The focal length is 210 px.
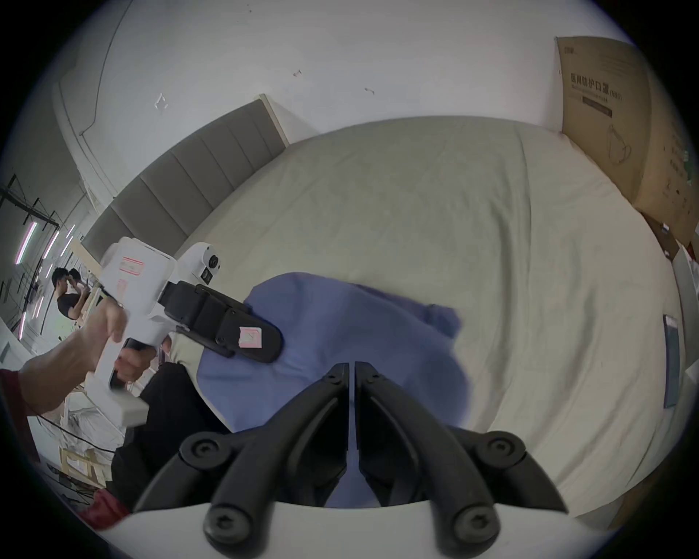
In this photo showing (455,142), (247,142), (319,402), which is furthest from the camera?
(247,142)

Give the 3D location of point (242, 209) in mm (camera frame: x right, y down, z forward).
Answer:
(-315, -207, 535)

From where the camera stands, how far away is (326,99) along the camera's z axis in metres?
0.786

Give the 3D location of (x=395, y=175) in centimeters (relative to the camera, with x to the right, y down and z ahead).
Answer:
(9.2, -20.8, 37.1)

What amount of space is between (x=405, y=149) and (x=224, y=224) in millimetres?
539

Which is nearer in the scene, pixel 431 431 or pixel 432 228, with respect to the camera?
pixel 431 431

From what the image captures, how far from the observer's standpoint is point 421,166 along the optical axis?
36.8 centimetres

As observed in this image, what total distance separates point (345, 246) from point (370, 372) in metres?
0.207

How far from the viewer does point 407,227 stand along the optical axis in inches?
10.51

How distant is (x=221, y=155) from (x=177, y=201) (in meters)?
0.296

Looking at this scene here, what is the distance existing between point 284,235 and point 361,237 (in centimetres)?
15.0

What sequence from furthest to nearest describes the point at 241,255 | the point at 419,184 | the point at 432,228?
the point at 241,255
the point at 419,184
the point at 432,228

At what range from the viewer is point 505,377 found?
0.125 meters

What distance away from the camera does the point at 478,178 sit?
0.961ft

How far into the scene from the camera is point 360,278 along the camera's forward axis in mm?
238

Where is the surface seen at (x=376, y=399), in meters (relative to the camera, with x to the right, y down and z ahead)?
(0.011, 0.048, 0.073)

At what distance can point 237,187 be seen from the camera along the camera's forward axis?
82.5 cm

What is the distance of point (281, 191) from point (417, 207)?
380 mm

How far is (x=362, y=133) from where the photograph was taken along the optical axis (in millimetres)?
690

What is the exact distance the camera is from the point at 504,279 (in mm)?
176

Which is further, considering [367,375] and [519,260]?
[519,260]

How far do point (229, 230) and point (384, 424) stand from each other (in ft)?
1.792

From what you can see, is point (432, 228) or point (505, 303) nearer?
point (505, 303)
